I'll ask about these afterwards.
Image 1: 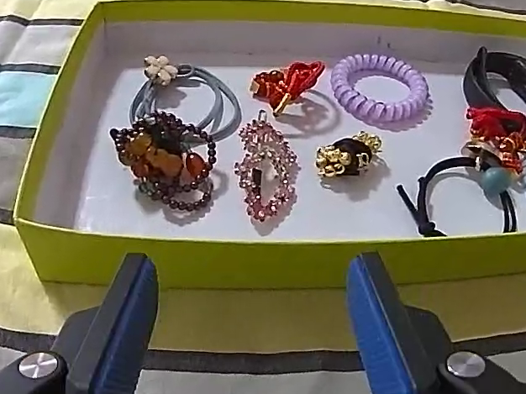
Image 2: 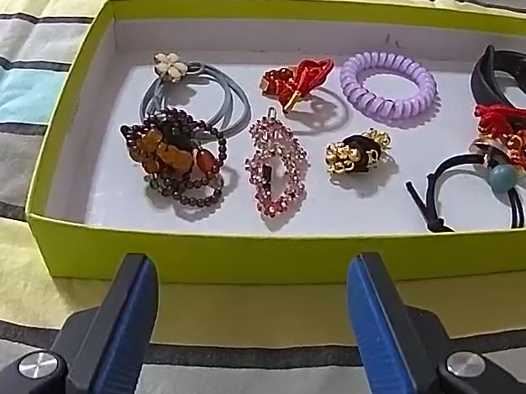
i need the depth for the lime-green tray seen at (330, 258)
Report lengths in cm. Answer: 16.7 centimeters.
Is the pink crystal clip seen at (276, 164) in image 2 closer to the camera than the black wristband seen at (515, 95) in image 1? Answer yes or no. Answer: Yes.
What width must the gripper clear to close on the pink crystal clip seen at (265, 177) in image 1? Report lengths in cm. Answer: 2.7 centimeters.
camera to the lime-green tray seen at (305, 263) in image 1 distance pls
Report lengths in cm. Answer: 16.6 centimeters.
